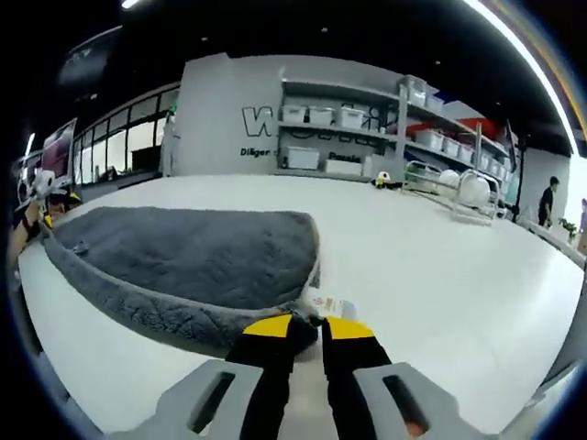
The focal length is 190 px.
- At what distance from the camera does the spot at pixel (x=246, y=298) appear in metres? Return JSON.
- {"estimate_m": 0.141}
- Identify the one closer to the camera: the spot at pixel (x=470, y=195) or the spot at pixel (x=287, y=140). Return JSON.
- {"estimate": "spot at pixel (x=470, y=195)"}
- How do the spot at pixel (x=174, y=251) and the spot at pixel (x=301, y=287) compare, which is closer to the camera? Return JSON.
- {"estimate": "spot at pixel (x=301, y=287)"}
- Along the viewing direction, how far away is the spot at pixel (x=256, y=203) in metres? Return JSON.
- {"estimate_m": 0.459}
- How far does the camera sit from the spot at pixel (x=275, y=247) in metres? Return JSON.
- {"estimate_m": 0.233}
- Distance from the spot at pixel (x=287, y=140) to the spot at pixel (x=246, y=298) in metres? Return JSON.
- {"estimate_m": 2.747}
